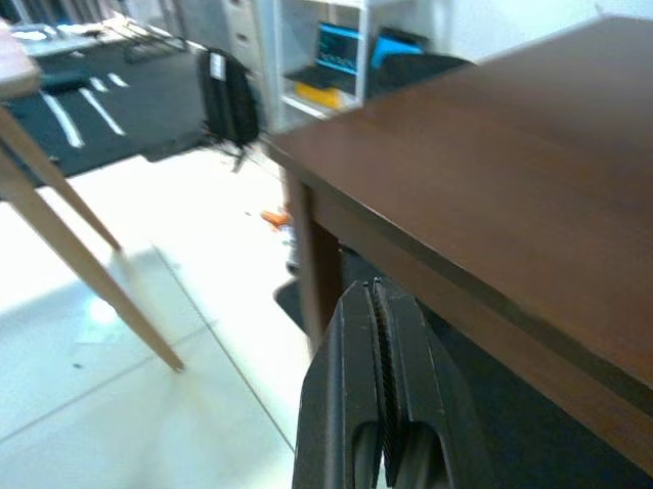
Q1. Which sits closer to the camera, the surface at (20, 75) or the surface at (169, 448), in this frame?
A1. surface at (20, 75)

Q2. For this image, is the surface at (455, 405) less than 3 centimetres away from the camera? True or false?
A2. False.

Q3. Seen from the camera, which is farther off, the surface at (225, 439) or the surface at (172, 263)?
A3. surface at (172, 263)

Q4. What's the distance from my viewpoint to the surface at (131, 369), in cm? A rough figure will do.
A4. 101

